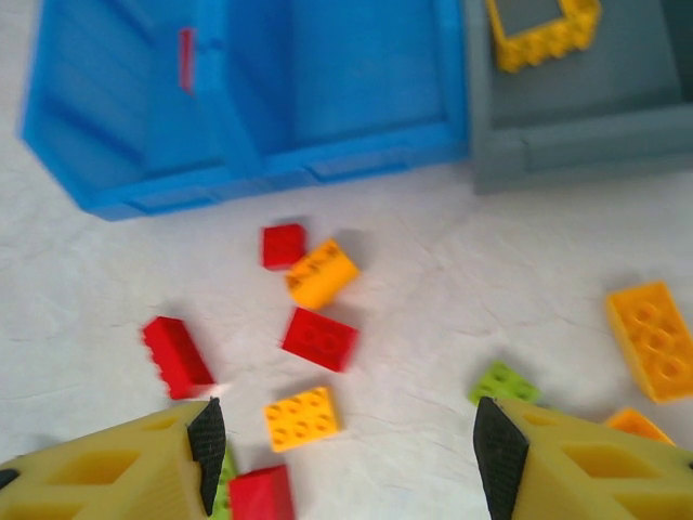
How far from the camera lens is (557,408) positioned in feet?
0.864

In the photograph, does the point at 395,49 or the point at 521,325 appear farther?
the point at 395,49

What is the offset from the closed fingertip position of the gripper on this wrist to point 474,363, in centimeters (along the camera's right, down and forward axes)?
(8.7, 3.3, 19.0)

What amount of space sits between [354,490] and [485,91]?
26.3cm

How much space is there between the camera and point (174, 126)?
0.404m

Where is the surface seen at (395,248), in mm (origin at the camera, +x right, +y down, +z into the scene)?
(40, -10, 317)

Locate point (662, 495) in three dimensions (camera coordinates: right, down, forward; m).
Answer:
(0.042, 0.031, 0.056)

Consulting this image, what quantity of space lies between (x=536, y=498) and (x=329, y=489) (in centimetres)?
25.7

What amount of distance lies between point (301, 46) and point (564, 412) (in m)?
0.360

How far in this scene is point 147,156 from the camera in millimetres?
403

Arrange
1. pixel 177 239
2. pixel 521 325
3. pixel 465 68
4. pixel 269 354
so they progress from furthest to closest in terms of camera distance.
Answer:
pixel 177 239, pixel 269 354, pixel 521 325, pixel 465 68

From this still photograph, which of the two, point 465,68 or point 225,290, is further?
point 225,290

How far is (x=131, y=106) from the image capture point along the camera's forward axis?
1.296ft

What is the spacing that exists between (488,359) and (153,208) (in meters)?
0.283

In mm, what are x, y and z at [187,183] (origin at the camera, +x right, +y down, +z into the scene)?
(-114, -58, 316)

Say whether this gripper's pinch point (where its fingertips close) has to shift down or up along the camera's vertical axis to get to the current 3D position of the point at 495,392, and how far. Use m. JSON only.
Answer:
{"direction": "down", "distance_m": 0.045}

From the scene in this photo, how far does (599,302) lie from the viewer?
0.271 m

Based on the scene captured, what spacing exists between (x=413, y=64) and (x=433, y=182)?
10.6 cm

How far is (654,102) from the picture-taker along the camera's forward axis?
0.287 meters

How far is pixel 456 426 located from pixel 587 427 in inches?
8.68

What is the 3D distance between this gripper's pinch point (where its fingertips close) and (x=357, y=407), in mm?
216

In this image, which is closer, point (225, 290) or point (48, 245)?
point (225, 290)

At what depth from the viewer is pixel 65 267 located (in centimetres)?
40.4

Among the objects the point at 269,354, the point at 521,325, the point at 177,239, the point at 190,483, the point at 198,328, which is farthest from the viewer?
the point at 177,239

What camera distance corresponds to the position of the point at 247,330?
335mm

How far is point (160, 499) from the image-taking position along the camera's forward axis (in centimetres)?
6.4

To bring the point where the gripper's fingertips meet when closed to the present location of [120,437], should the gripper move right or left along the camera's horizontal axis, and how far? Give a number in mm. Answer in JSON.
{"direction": "left", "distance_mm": 40}
